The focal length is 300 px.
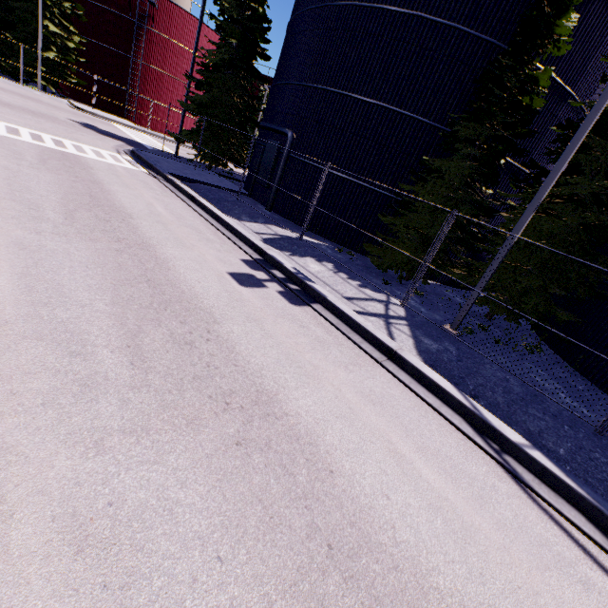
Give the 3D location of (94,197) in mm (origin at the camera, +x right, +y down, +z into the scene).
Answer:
(-5900, -3010, 8562)

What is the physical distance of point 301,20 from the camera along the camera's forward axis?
14.9 m

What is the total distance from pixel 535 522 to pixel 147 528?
14.9 feet

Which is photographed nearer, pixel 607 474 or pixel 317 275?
pixel 607 474

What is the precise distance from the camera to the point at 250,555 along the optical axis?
2.45m

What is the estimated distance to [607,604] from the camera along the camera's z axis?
3213mm

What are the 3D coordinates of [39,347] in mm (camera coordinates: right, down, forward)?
(-3014, 492, 3463)

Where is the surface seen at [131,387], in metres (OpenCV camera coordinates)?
(-1.95, 0.94, 3.44)

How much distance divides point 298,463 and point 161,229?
23.8 ft

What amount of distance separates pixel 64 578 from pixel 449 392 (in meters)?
5.45

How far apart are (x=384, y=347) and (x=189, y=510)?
470cm

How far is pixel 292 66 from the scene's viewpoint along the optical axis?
602 inches

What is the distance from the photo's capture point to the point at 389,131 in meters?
13.0

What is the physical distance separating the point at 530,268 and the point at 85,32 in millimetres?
45235

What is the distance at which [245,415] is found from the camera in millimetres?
3676

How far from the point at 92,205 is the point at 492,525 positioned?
33.7 feet

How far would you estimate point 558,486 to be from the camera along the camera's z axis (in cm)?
445

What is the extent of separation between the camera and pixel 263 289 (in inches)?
283

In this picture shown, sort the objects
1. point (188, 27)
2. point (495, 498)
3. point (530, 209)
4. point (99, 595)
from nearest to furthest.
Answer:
point (99, 595) → point (495, 498) → point (530, 209) → point (188, 27)

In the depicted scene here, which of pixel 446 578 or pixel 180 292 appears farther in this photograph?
pixel 180 292

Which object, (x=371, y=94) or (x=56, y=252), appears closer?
(x=56, y=252)

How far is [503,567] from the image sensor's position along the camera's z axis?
10.3 ft

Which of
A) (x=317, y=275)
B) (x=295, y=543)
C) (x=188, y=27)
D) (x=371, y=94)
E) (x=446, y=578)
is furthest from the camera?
(x=188, y=27)
